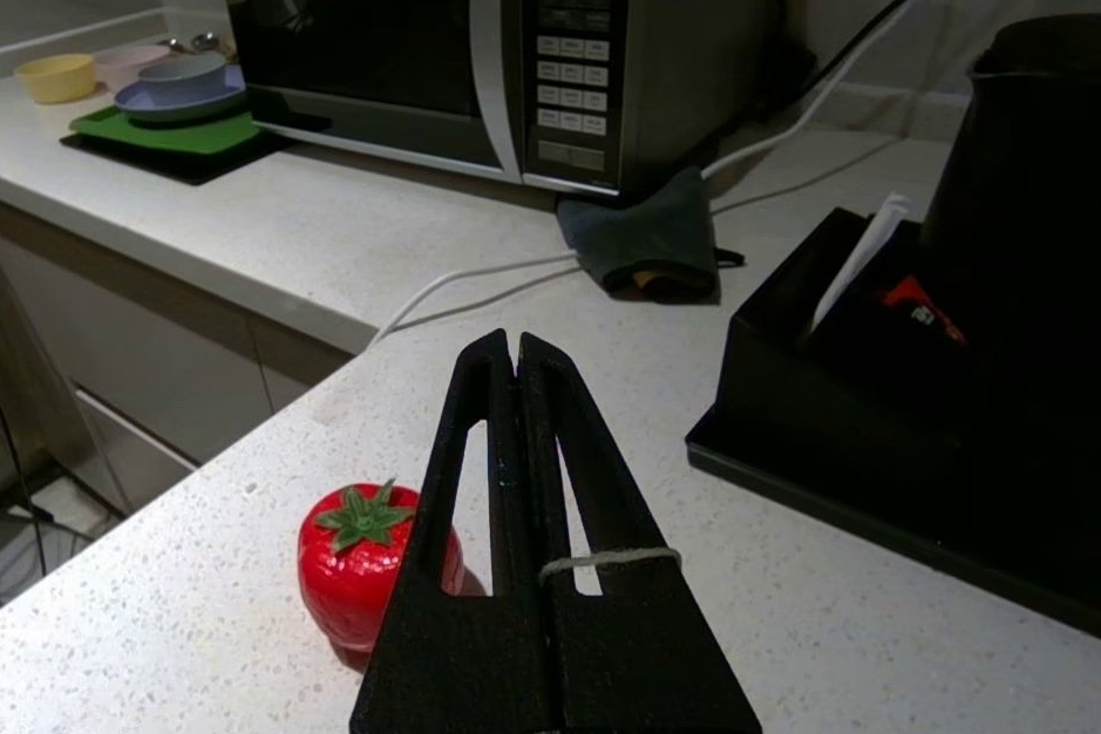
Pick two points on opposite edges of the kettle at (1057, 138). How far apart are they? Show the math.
Actual size ≈ 18.3 cm
Opposite edges: (1057, 17), (1057, 331)
Size in pixels = 331 - 17 = 314 px
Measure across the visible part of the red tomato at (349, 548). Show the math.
Actual size ≈ 7.0 cm
Opposite edges: (324, 632), (370, 483)
Size in pixels = √((370 - 324)² + (632 - 483)²) = 156 px
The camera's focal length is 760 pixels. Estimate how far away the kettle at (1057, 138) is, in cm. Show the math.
Distance from the camera = focal length × actual size / size in pixels = 760 × 18.3 / 314 = 44.3 cm
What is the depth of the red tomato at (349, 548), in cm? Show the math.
Distance from the camera = focal length × actual size / size in pixels = 760 × 7.0 / 156 = 34.1 cm
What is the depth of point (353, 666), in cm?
35.4
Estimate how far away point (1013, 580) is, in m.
0.351
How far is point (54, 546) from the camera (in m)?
1.232
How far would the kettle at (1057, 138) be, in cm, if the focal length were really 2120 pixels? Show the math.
Distance from the camera = focal length × actual size / size in pixels = 2120 × 18.3 / 314 = 123.6 cm
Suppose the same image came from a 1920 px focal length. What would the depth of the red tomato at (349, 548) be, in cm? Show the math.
Distance from the camera = focal length × actual size / size in pixels = 1920 × 7.0 / 156 = 86.2 cm
